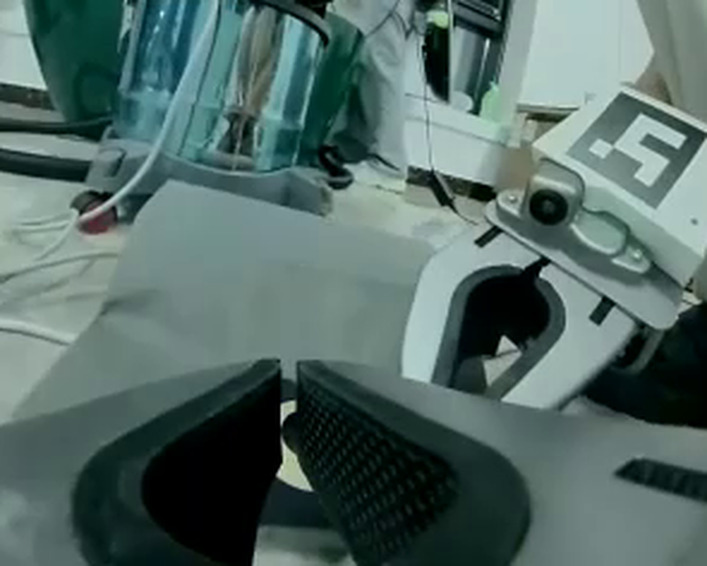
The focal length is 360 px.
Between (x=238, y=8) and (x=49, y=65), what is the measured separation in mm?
811

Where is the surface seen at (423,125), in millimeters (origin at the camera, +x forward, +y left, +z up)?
(1708, -369, 766)

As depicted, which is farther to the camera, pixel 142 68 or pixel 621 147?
pixel 142 68

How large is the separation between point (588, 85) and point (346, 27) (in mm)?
1835

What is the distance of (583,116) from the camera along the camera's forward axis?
164 mm

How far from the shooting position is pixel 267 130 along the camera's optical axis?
1.433 feet

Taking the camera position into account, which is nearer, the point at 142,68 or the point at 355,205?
the point at 142,68

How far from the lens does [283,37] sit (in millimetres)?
385

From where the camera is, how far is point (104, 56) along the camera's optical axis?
67.4 centimetres

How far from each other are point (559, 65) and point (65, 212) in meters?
2.439

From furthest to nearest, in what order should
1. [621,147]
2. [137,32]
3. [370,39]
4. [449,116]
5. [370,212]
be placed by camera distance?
[449,116] > [370,39] > [370,212] > [137,32] > [621,147]

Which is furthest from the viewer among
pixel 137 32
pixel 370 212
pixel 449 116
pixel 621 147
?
pixel 449 116

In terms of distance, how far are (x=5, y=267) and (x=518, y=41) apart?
2.421 m

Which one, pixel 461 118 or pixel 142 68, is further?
pixel 461 118

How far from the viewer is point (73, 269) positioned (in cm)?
27.7

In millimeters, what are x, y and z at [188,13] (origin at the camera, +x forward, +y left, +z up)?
(324, 193, 319)

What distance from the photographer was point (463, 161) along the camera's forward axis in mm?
1885

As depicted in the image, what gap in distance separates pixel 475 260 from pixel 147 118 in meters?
0.421

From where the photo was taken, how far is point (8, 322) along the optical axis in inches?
7.33

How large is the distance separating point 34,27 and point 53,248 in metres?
0.898

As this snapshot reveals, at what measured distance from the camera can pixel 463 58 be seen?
6.342 feet

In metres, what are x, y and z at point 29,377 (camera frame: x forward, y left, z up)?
(0.172, 0.189, -0.070)

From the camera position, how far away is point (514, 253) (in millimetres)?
176
